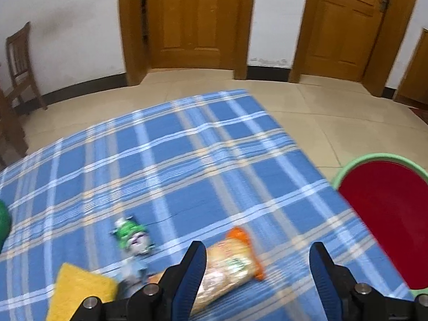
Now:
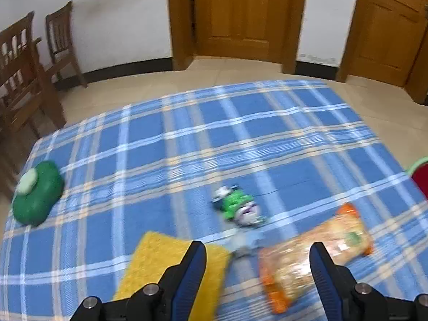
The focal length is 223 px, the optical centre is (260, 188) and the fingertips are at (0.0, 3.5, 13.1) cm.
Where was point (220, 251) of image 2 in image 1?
[108, 281]
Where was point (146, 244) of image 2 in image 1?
[63, 274]
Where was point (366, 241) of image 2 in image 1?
[254, 266]
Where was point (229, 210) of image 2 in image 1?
[122, 240]
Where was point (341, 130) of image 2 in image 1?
[252, 142]
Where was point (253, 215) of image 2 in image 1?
[140, 245]
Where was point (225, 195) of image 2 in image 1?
[121, 226]
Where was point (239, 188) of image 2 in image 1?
[134, 218]
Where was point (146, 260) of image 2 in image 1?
[64, 288]
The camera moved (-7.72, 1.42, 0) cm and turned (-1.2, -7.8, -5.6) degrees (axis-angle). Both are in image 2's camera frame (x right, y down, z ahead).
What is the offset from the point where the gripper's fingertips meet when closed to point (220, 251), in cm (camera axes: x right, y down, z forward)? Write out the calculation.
In image 1: (108, 281)
Lens distortion: too large to triangulate
Depth by eye ≈ 14.5 cm
Right of the camera = (x − centre x) × depth / focal length = (220 − 260) × 14.5 / 223 = -2.6 cm
Down from the camera = (y − centre y) × depth / focal length = (251 − 188) × 14.5 / 223 = 4.1 cm
From the fingertips = (right, down, depth) − fingertips = (-2.6, 4.1, 14.5) − (0.0, 3.5, 13.1) = (-2.6, 0.6, 1.4) cm
Between the fingers? maybe
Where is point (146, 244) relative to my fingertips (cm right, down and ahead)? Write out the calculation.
In image 1: (63, 274)
Lens distortion: too large to triangulate
Depth by eye ≈ 15.6 cm
Right of the camera ≈ -9.0 cm
Down from the camera ≈ 4.4 cm
From the fingertips = (right, down, depth) − fingertips = (-9.0, 4.4, 15.6) − (0.0, 3.5, 13.1) = (-9.0, 0.9, 2.5) cm
Between the fingers? no
